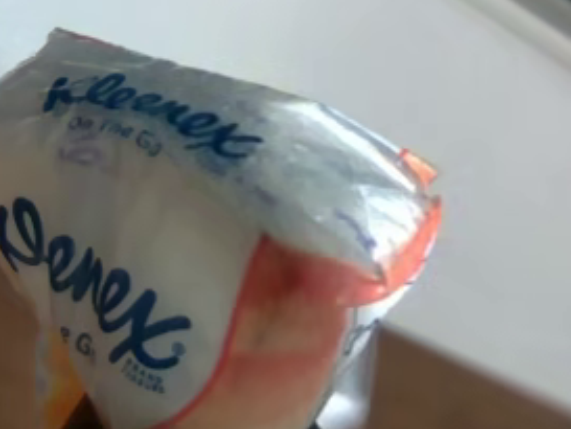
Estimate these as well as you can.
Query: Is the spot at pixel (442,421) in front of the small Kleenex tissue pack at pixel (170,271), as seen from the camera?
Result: no
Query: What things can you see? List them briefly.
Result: A plastic-wrapped tissue pack, a pale surface, a brown area
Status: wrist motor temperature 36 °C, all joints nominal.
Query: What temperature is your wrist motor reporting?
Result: 36 °C
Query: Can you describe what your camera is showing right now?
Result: I see a close-up of a Kleenex tissue pack in white and orange-red plastic wrapping, in front of a pale surface with a brown area below.
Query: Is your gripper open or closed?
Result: I can't tell; it isn't clearly visible.
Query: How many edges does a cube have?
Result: 12 edges
